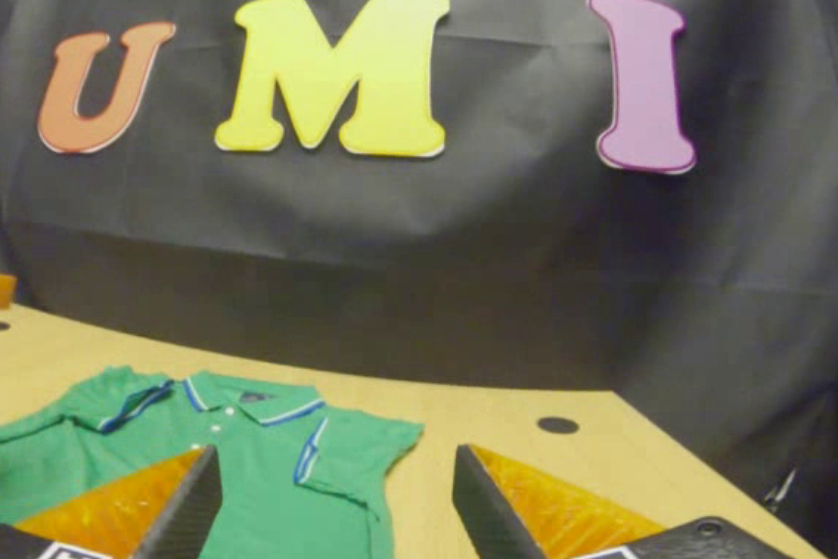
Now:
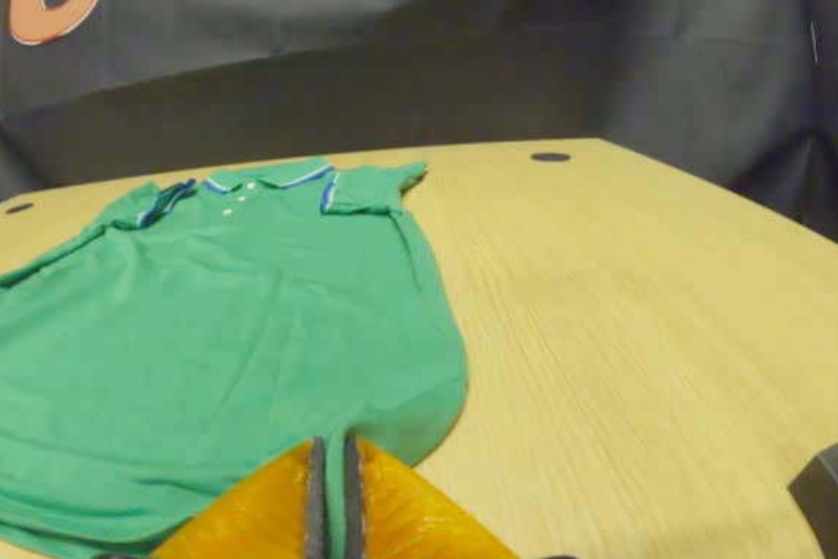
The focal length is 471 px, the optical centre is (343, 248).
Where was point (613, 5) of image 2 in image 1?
[666, 248]
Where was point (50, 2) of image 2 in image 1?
[83, 109]
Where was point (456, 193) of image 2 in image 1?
[444, 478]
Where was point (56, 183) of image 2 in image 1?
[43, 307]
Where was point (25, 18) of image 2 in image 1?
[55, 117]
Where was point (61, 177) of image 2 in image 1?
[49, 303]
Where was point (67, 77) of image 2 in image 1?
[77, 203]
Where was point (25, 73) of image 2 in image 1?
[38, 180]
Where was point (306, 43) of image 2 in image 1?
[329, 248]
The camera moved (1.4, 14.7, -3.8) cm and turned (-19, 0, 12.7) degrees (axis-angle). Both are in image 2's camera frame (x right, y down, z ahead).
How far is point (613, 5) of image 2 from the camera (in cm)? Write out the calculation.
Same point in image 1: (666, 248)
Lens distortion: too large to triangulate
Depth by eye ≈ 54.7 cm
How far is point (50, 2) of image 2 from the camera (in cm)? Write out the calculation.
Same point in image 1: (83, 109)
Lens distortion: too large to triangulate
Depth by eye ≈ 68.0 cm
